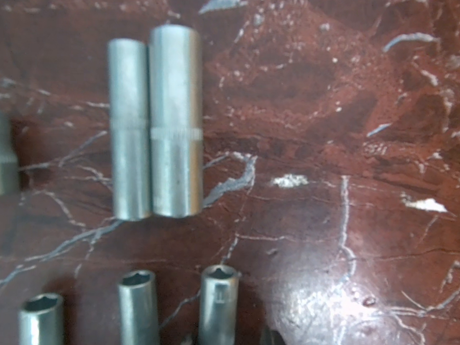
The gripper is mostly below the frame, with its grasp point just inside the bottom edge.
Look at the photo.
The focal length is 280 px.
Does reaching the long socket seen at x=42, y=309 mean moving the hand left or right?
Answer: left
